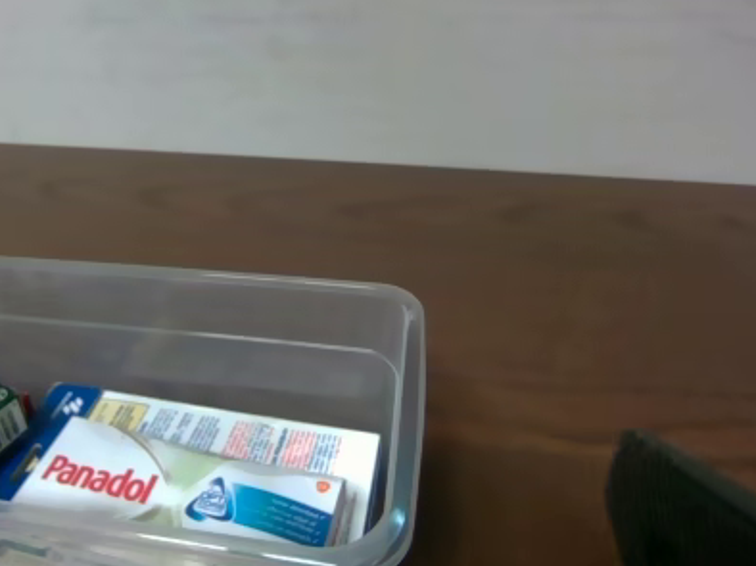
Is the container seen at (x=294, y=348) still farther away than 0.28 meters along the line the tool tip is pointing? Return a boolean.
False
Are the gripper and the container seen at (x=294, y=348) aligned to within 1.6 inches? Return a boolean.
False
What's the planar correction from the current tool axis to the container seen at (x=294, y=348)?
Left: 0.003 meters and down: 0.089 meters
